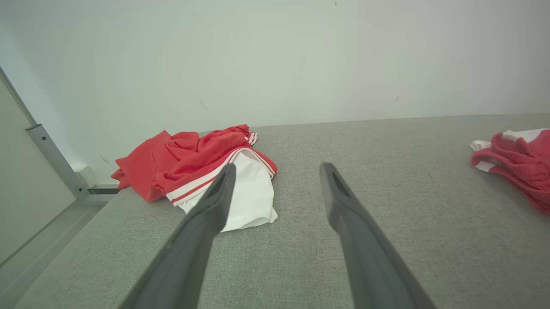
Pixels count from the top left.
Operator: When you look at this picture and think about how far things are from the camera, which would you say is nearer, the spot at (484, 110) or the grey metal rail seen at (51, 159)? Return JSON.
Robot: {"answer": "spot at (484, 110)"}
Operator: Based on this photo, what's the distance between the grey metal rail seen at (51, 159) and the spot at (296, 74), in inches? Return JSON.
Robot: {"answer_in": 35.1}
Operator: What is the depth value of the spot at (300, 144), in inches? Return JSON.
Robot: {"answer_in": 15.1}
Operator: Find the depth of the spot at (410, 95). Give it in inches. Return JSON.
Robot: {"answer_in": 23.6}
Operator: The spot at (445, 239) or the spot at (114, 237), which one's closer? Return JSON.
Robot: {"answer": "spot at (445, 239)"}
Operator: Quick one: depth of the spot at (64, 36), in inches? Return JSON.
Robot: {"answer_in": 23.4}
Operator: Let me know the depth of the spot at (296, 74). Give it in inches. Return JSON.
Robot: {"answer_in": 23.4}
